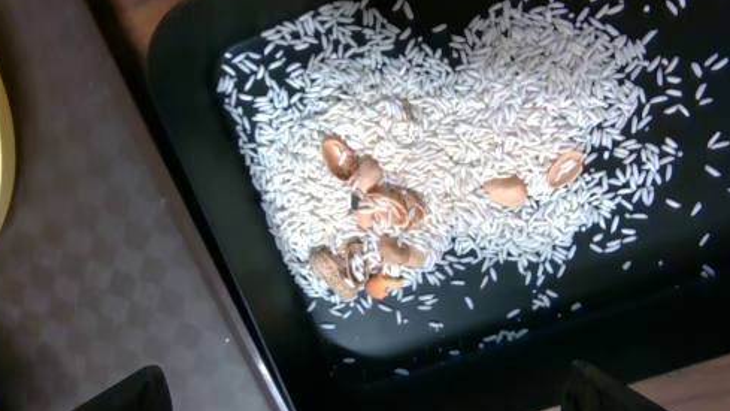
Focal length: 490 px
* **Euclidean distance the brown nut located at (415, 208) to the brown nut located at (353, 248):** 33 millimeters
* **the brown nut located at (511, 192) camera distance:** 206 millimeters
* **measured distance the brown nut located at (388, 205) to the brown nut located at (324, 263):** 39 millimeters
